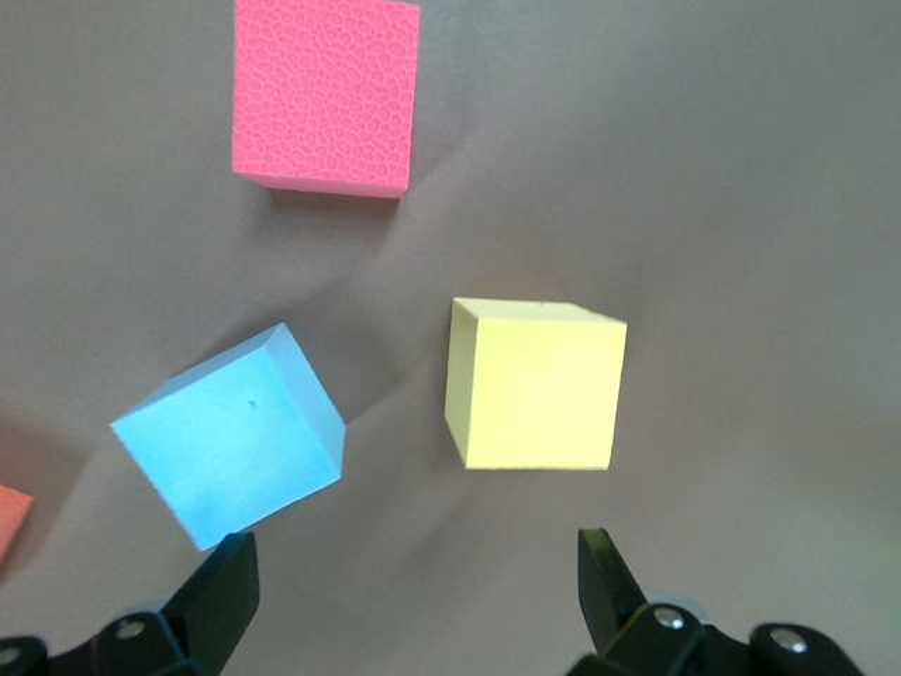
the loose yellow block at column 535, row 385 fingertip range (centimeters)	8
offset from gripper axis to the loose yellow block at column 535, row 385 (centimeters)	right: 4, up: 4
